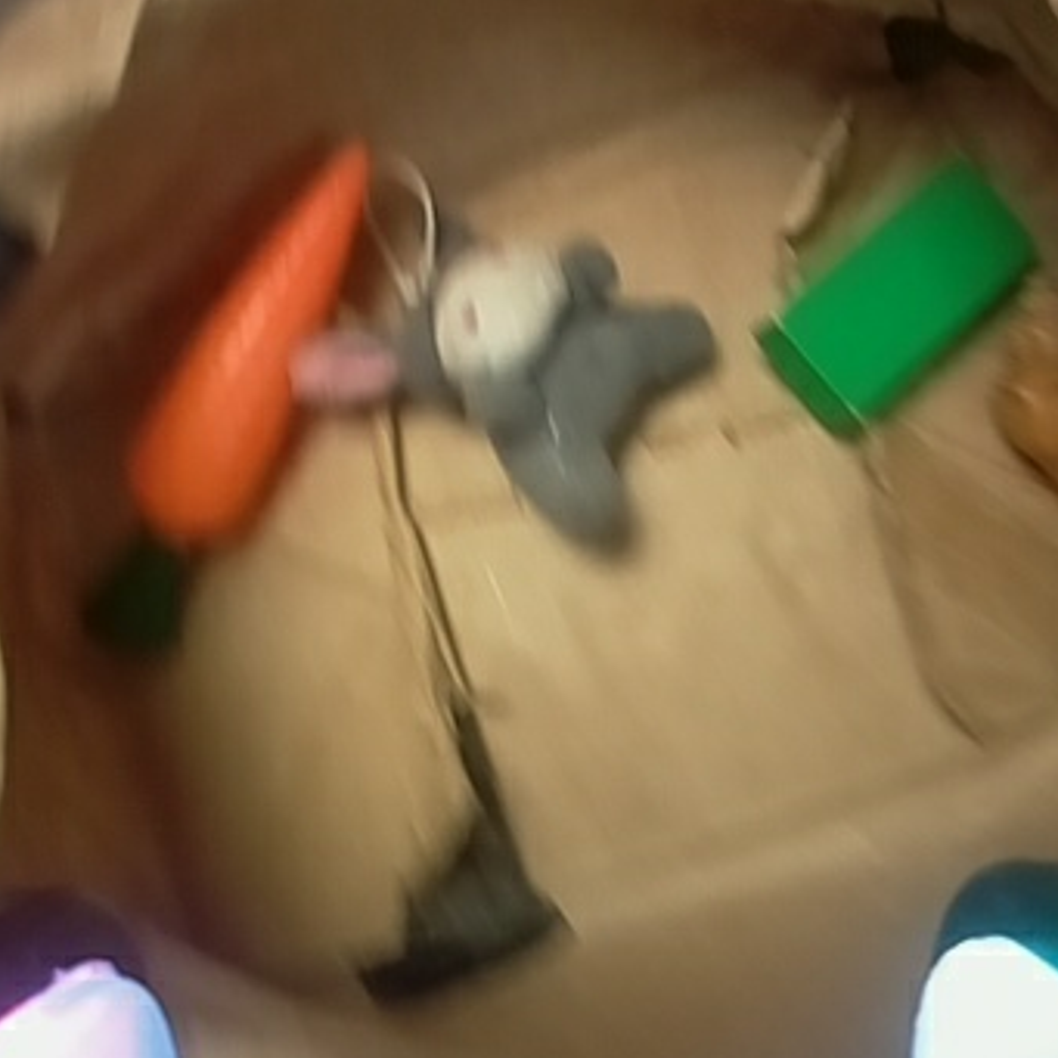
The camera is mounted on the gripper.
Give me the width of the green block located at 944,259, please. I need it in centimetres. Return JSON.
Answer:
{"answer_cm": 2.9}
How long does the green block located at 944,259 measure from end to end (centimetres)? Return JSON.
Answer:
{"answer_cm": 6.3}
